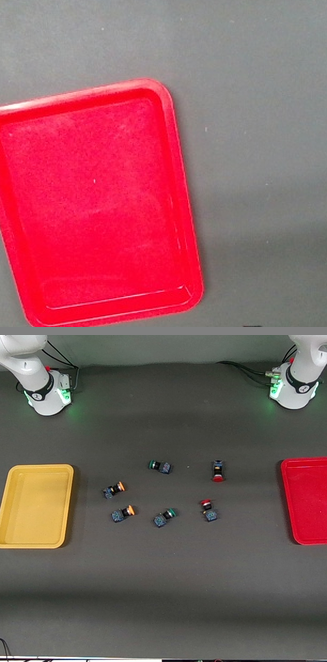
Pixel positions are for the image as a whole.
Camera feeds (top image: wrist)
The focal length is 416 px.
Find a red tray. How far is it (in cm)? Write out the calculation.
Location: (89, 204)
Edges: (68, 93), (113, 321)
Apparent span = sqrt((113 - 68)^2 + (321 - 93)^2) = 232 px
Physical span ≈ 33.6 cm
Depth = focal length * physical span / apparent span = 416 * 33.6 / 232 = 60.2 cm
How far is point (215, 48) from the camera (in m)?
0.545
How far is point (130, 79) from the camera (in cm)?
55.5
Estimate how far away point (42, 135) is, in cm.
57.3
